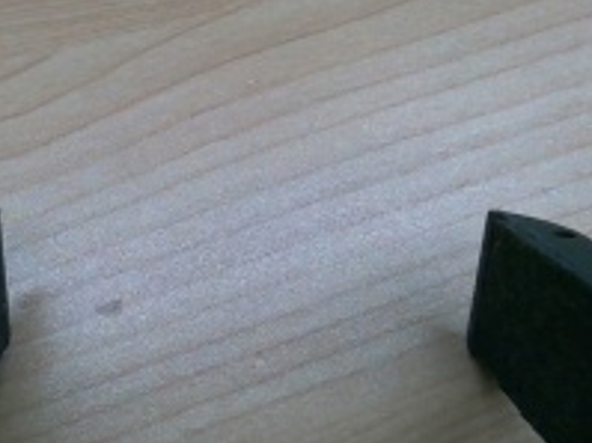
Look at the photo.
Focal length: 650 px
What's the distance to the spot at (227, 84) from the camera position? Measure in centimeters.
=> Somewhere near 13.4 cm.
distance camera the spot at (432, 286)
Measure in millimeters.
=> Roughly 122 mm.
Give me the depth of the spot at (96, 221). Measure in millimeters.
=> 115 mm, roughly.
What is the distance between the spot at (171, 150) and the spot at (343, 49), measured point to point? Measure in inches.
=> About 1.8 in apart.
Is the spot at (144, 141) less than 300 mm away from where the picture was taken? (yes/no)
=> Yes.
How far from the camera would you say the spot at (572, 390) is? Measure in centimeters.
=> The depth is 8.4 cm.
